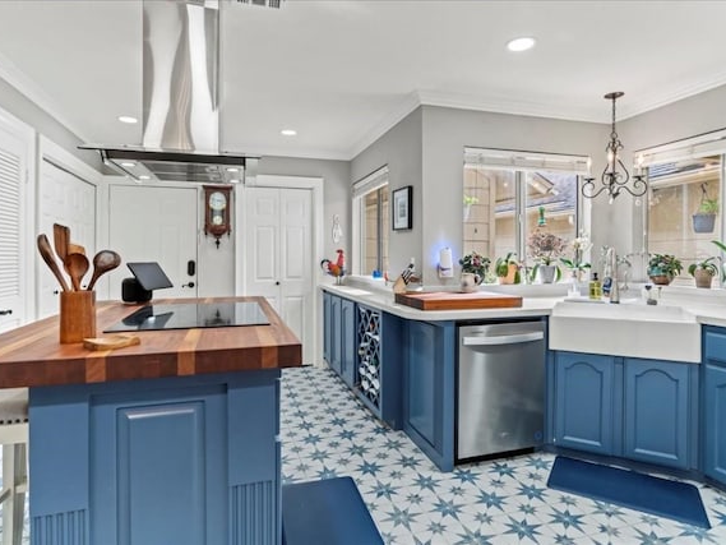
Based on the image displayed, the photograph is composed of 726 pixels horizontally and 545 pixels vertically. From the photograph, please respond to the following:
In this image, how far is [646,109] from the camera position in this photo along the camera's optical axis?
3317mm

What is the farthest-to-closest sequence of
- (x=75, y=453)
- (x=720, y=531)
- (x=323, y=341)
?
(x=323, y=341) → (x=720, y=531) → (x=75, y=453)

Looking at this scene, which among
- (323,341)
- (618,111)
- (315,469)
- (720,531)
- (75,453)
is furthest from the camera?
(323,341)

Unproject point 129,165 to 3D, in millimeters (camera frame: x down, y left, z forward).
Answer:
(-487, 1062, 2074)

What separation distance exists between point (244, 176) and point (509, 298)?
5.51ft

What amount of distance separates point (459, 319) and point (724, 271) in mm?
1847

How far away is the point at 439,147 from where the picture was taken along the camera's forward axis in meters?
3.20

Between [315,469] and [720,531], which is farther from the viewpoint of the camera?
[315,469]

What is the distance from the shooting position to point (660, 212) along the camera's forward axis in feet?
11.0

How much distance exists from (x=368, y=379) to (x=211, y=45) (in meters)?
2.43

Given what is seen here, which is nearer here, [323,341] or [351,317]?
[351,317]

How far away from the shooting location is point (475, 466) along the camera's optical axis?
2.66m

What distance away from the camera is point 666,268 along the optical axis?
310 cm

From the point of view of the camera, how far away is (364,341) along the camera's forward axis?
11.8ft

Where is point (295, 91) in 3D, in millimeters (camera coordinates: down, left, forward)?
(-1281, 477, 3204)

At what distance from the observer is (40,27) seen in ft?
7.60

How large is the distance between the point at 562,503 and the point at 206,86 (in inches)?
106

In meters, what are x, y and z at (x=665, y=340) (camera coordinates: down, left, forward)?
(0.37, -1.63, 2.42)

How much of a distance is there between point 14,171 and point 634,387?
3983 millimetres

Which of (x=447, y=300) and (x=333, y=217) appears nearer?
(x=447, y=300)

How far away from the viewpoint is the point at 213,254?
491cm

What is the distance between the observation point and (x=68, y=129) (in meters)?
3.84

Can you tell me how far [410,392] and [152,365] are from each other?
2.04 m
